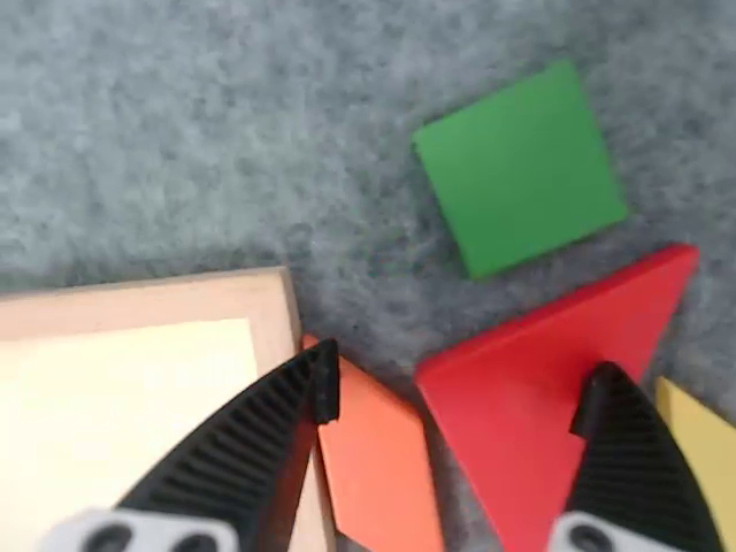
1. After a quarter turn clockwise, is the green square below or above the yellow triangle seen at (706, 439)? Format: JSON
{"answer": "above"}
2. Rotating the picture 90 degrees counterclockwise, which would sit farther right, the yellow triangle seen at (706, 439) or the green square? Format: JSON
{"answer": "the yellow triangle"}
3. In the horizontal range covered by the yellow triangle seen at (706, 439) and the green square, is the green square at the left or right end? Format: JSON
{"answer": "left"}
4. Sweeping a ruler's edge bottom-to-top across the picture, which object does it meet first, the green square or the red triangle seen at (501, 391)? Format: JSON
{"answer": "the red triangle"}
